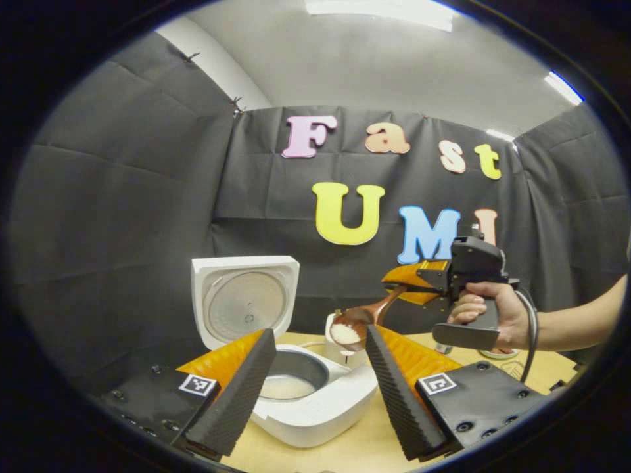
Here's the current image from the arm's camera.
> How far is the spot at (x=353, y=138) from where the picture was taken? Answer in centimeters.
Approximately 105.0 centimeters.
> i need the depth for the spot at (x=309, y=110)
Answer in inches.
The depth is 43.2 inches.
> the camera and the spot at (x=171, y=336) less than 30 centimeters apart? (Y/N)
N.
